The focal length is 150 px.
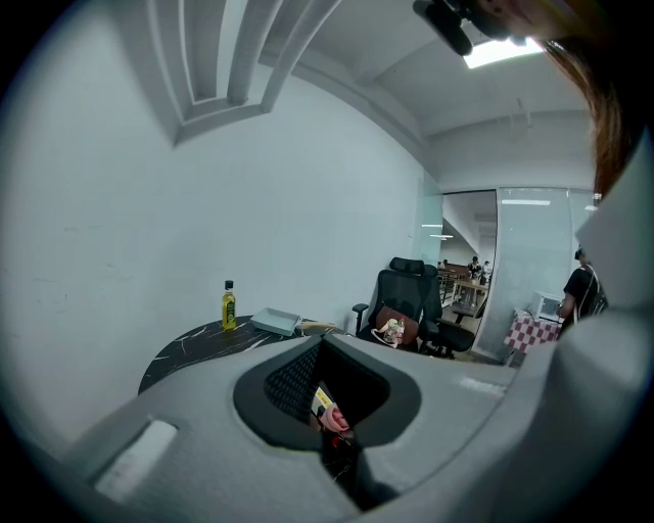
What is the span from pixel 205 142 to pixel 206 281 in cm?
84.8

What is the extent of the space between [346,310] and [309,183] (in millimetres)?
1118

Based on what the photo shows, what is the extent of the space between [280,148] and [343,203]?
0.627 meters

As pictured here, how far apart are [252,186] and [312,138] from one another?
1.972ft

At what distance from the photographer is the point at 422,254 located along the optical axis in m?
1.968

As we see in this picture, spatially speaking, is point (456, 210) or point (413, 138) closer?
point (413, 138)

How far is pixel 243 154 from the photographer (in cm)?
78.7

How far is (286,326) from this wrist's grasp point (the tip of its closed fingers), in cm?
67.0

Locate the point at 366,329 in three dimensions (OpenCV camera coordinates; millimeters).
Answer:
(387, 643, 1325)

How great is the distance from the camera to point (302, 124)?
93.7 cm

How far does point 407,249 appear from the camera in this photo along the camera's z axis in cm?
178.4

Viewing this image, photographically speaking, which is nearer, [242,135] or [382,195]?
[242,135]

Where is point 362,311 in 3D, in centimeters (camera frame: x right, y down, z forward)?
(30.7, 41.5, 119.4)

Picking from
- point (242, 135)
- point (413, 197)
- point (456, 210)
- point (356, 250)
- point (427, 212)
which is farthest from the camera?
point (456, 210)

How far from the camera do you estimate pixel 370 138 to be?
1285 mm

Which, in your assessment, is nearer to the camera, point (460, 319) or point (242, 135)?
point (242, 135)

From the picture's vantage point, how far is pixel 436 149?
2.118 metres

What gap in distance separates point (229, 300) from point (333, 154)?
4.066 ft

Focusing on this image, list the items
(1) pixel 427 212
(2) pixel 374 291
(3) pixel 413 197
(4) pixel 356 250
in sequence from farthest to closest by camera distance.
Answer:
(1) pixel 427 212 → (3) pixel 413 197 → (2) pixel 374 291 → (4) pixel 356 250

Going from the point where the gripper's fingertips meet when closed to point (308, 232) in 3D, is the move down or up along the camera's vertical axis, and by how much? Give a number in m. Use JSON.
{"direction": "up", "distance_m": 0.249}

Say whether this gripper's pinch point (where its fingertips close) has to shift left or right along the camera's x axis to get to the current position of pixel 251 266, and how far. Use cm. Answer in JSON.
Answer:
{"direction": "left", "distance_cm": 46.2}

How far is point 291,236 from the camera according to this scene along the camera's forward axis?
40.30 inches

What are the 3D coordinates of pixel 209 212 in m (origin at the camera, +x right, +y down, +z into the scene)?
(-0.657, -0.271, 0.750)

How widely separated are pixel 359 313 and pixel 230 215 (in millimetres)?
1171

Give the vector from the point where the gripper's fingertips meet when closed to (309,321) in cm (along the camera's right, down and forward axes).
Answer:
(-8.8, 27.2, 67.2)

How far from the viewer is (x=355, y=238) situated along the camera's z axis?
131.1cm

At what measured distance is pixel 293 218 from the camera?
39.91 inches
